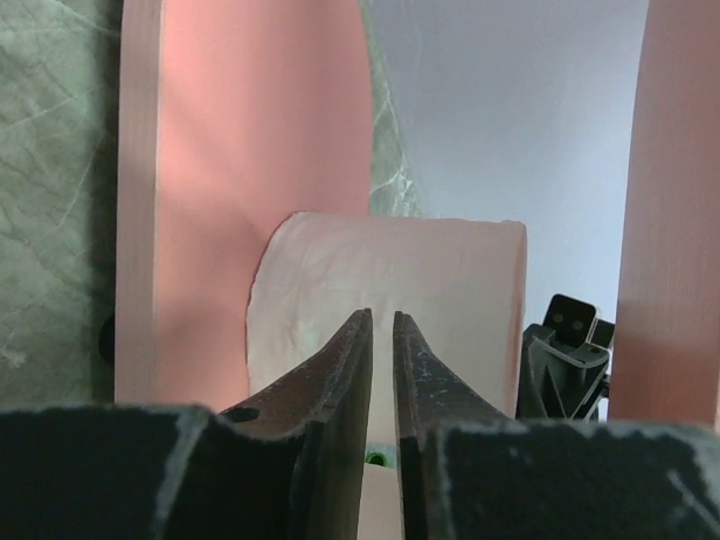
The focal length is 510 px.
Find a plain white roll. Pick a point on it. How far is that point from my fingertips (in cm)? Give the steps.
Where the fingertips would meet: pixel (382, 322), depth ≈ 14.9 cm
Plain white roll: pixel (434, 268), depth ≈ 18.9 cm
Forward = object depth − fingertip depth = 18.9 − 14.9 = 4.0 cm
Right of the fingertips ≈ 1.8 cm
Down from the fingertips ≈ -1.5 cm
Distance = √(forward² + right² + down²) = √(4.0² + 1.8² + (-1.5)²) = 4.6 cm
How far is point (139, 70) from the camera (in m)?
0.148
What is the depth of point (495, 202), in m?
0.526
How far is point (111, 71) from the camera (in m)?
0.165
